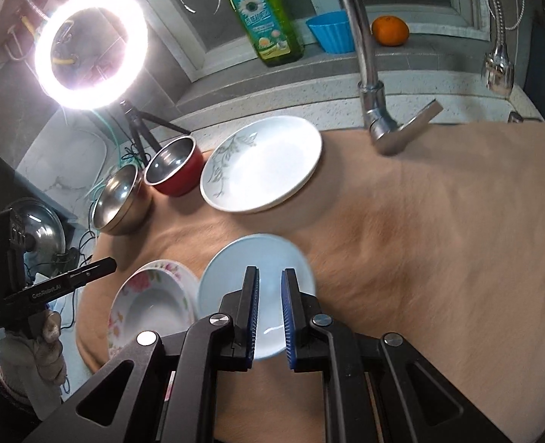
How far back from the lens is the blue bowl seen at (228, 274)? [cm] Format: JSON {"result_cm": 22.0}
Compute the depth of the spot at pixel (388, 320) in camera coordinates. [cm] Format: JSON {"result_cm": 18.5}
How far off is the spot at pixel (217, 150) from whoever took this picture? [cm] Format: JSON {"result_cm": 36.1}
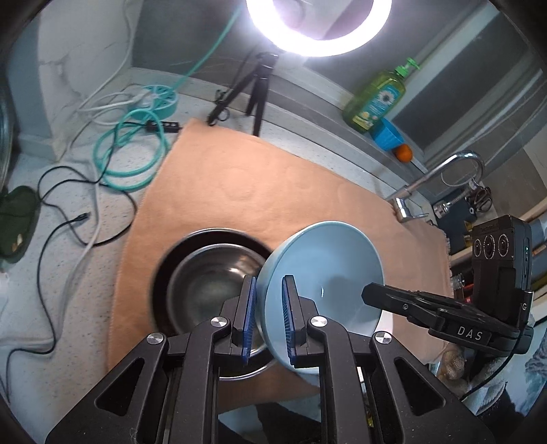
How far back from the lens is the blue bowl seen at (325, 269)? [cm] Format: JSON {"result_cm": 16.7}
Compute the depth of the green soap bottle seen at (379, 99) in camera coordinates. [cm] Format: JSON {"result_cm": 41.9}
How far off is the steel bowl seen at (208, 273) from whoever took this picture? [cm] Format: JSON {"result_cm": 19.3}
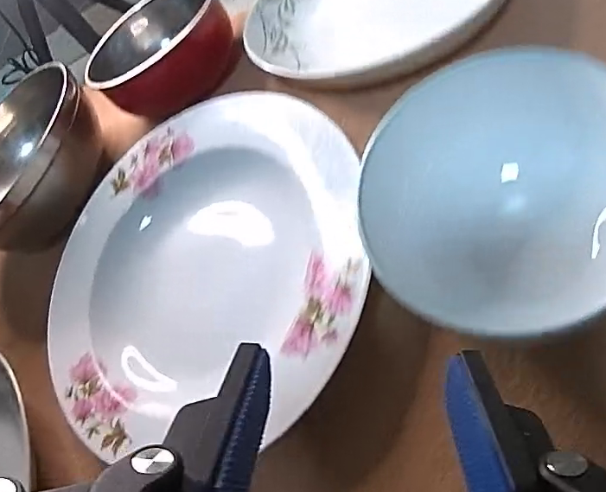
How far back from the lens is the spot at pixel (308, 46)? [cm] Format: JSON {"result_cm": 32.6}
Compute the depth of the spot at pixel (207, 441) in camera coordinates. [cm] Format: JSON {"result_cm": 8.7}
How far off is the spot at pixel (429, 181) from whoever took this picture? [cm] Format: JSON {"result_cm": 19.4}
